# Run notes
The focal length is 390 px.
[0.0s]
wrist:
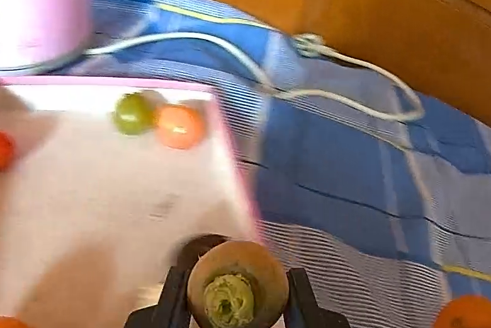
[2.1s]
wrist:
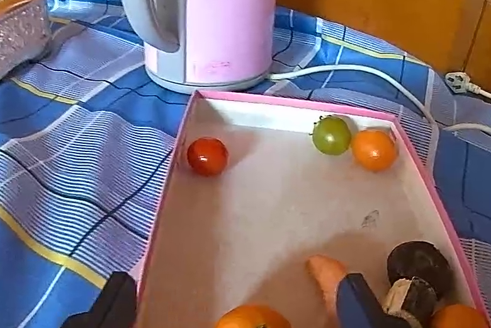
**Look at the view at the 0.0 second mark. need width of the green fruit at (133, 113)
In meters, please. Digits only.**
0.034

